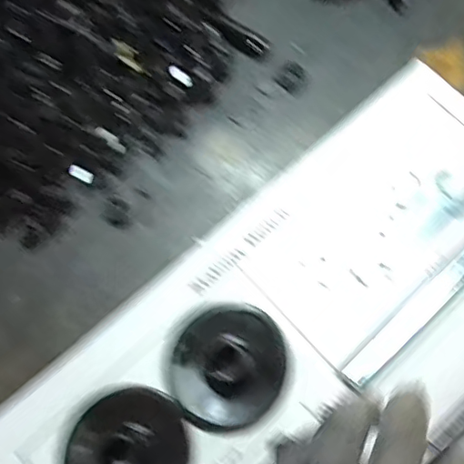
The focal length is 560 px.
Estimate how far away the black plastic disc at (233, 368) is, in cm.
32.9
